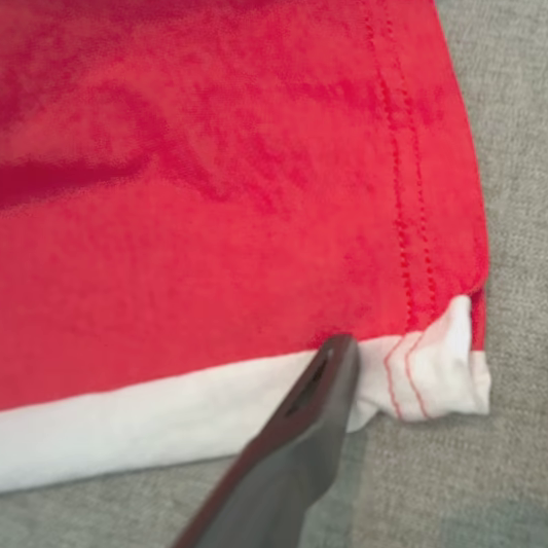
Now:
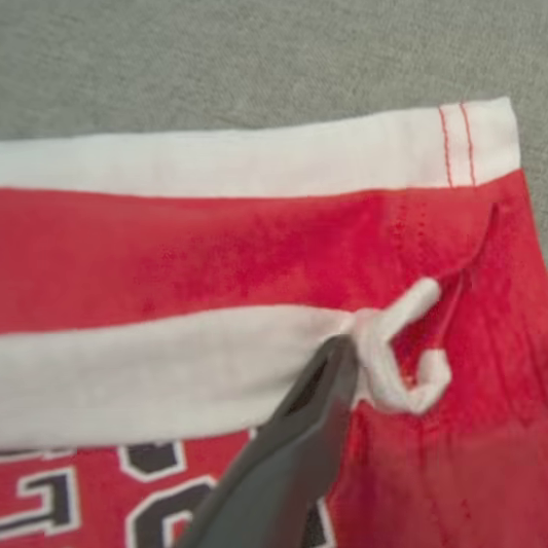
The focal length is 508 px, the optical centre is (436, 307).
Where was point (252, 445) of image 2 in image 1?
on the gripper
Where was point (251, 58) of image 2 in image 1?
out of view
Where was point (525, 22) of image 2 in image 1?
out of view
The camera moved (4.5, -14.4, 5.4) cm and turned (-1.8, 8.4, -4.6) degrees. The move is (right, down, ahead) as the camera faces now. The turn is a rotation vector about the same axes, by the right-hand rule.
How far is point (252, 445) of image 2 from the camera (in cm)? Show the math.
Same point in image 1: it moves with the camera, so can't triangulate
Estimated depth ≈ 7.9 cm
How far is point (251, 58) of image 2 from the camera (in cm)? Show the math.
Same point in image 1: out of view, so can't triangulate
Estimated depth ≈ 13.5 cm
